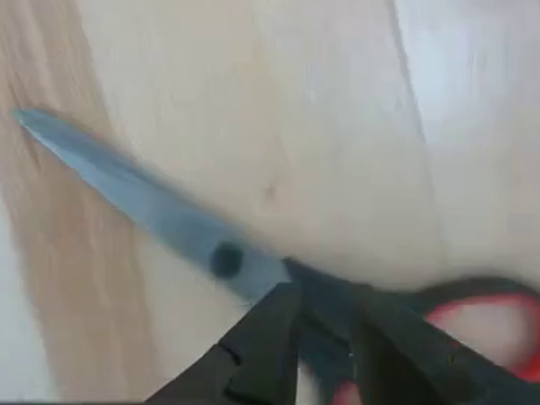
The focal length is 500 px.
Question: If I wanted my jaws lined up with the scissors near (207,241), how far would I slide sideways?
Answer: left 3.3 cm

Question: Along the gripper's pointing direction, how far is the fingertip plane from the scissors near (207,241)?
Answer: 4.8 cm

